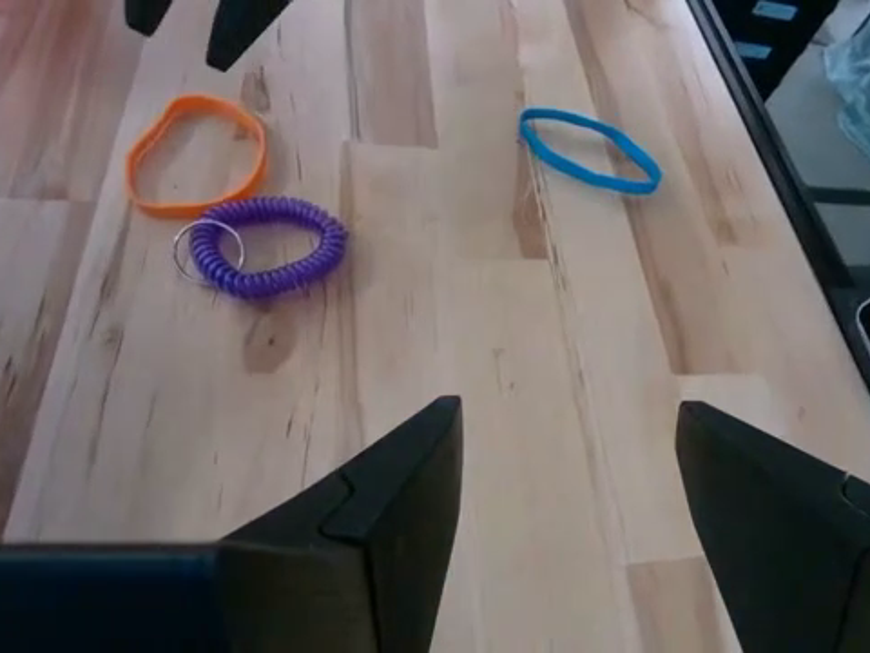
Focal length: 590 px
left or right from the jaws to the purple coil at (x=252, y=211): Left.
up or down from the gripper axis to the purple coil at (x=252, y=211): Up.
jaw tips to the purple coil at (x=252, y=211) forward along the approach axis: 0.13 m.
